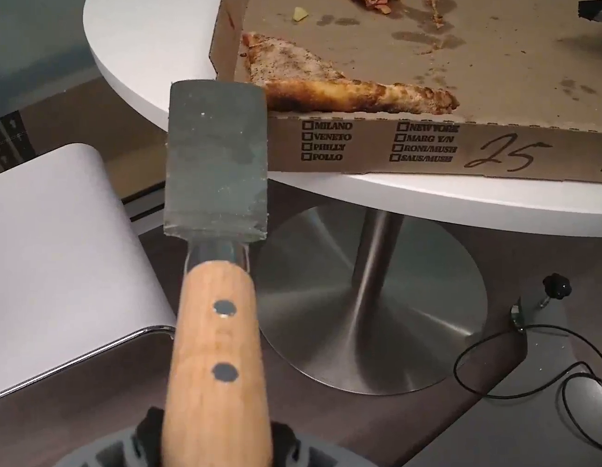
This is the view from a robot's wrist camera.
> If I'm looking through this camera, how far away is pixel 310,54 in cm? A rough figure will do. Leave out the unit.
39
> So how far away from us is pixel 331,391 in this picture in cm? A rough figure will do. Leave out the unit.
96
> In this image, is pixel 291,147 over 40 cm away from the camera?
no
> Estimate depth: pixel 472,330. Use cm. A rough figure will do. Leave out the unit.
108
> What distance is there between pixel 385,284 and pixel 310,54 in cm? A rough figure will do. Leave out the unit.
85
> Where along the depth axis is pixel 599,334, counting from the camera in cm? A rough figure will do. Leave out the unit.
109
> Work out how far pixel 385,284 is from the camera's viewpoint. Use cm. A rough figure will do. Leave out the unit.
116
